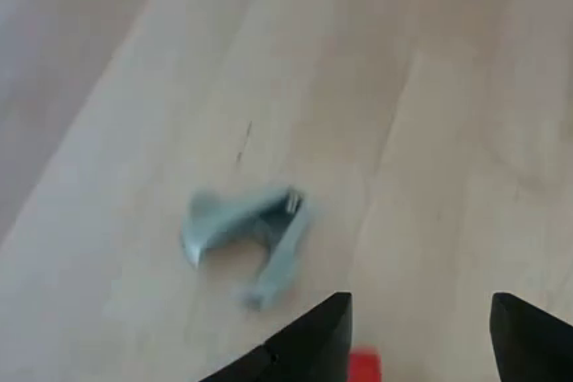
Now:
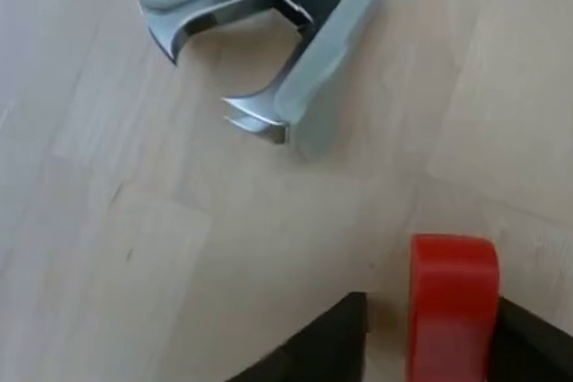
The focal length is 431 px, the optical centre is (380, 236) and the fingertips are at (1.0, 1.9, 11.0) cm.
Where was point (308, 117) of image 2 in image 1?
[278, 291]
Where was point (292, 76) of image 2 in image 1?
[266, 271]
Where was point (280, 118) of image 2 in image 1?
[260, 294]
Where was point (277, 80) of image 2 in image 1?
[258, 273]
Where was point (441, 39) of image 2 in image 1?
[341, 239]
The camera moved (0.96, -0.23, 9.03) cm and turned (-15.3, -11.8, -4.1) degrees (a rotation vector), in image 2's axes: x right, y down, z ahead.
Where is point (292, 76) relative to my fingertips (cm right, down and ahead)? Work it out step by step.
In image 1: (266, 271)
Lens distortion: small
Corrected for the turn = (266, 271) rotated by (15.3, 11.8, 4.1) degrees = (359, 150)
Parallax in y = 150 - 76 = 74 px
Pixels from centre = 150 - 236 = -86 px
Depth = (focal length * move down - pixels from centre * move ahead) / parallax = (431 * (-0.23) - (-86) * 9.03) / 74 = (-99.13 - (-776.58)) / 74 = 677.45 / 74 = 9.2 cm
Right of the camera = (x - centre x) * depth / focal length = (292 - 380) * 9.2 / 431 = -1.9 cm
Down from the camera = (y - centre y) * depth / focal length = (76 - 236) * 9.2 / 431 = -3.4 cm
Offset = (right, down, depth) - fingertips = (-1.9, -3.4, 9.2) - (1.0, 1.9, 11.0) = (-2.9, -5.3, -1.8) cm
Between the fingers? no
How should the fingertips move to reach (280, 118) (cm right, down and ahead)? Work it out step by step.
In image 1: (260, 294)
Lens distortion: small
Corrected for the turn = (260, 294) rotated by (15.3, 11.8, 4.1) degrees = (352, 173)
Parallax in x = 352 - 280 = 72 px
Pixels from centre = 352 - 380 = -28 px
Depth = (focal length * move right - pixels from centre * move ahead) / parallax = (431 * 0.96 - (-28) * 9.03) / 72 = (413.76 - (-252.84)) / 72 = 666.6 / 72 = 9.3 cm
Right of the camera = (x - centre x) * depth / focal length = (280 - 380) * 9.3 / 431 = -2.2 cm
Down from the camera = (y - centre y) * depth / focal length = (118 - 236) * 9.3 / 431 = -2.5 cm
Offset = (right, down, depth) - fingertips = (-2.2, -2.5, 9.3) - (1.0, 1.9, 11.0) = (-3.2, -4.4, -1.7) cm
Between the fingers? no
